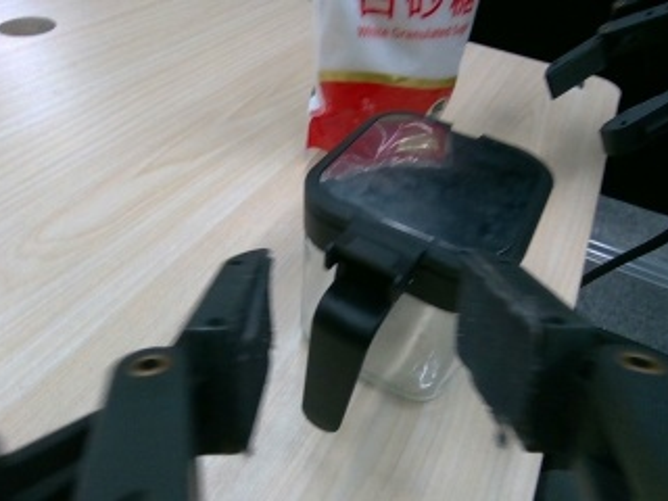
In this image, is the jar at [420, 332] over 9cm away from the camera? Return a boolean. true
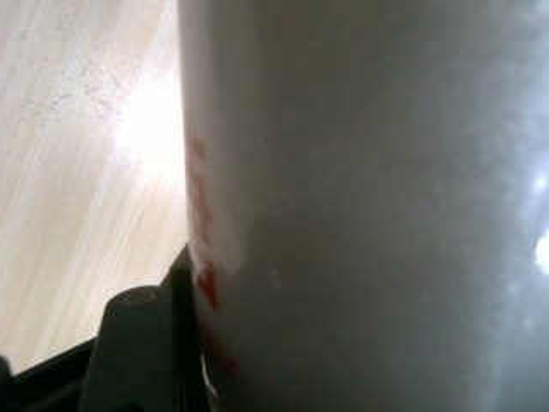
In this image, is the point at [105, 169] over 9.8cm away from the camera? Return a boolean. true
